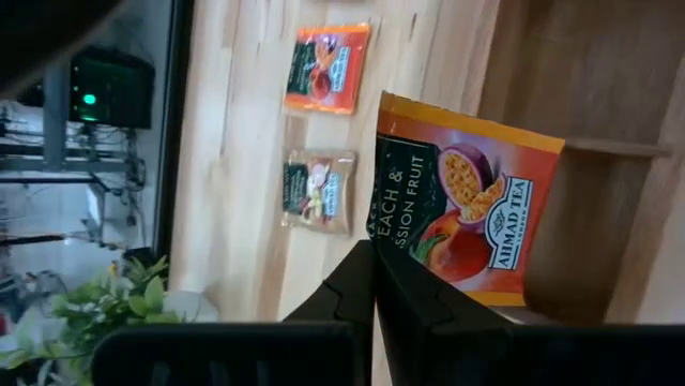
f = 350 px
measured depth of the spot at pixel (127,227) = 2.23 m.
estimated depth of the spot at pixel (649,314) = 0.15 m.
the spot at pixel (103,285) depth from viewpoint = 0.34 m.
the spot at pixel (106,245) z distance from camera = 2.26 m.
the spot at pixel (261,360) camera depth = 0.04 m.
